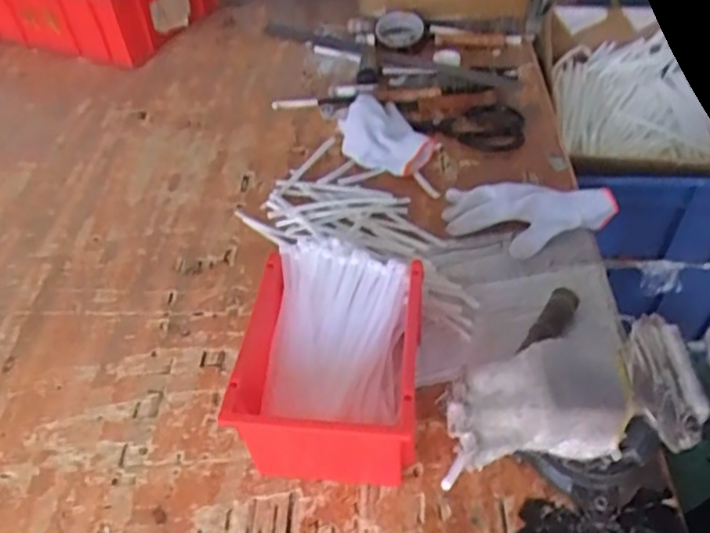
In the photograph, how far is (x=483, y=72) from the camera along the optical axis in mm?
1064

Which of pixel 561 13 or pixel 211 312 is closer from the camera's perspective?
pixel 211 312

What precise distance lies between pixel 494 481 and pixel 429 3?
0.991 metres

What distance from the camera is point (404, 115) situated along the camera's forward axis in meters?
0.943

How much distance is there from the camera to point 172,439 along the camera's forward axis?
601 millimetres

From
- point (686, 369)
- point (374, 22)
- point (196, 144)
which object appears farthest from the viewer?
point (374, 22)

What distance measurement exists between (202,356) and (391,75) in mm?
629

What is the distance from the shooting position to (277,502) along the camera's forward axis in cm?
55.1

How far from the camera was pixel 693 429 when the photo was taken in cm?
45.5

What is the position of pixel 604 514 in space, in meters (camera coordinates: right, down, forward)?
(0.212, 0.211, 0.524)

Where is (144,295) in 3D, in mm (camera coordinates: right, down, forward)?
(-254, 35, 743)

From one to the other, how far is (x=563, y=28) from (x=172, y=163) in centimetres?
78.3

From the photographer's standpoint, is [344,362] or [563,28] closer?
[344,362]

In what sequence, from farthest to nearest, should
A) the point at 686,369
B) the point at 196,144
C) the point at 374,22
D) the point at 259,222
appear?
the point at 374,22
the point at 196,144
the point at 259,222
the point at 686,369

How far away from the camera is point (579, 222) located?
761 millimetres

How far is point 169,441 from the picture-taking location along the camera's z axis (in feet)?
1.964

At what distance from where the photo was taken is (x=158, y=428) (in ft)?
1.997

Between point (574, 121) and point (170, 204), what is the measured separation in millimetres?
740

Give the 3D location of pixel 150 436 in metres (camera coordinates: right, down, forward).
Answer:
(-0.200, 0.167, 0.603)

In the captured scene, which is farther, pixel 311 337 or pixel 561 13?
pixel 561 13

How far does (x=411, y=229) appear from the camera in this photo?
793 millimetres

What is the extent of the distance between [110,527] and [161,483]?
5.4 centimetres

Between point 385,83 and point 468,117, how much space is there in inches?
6.47
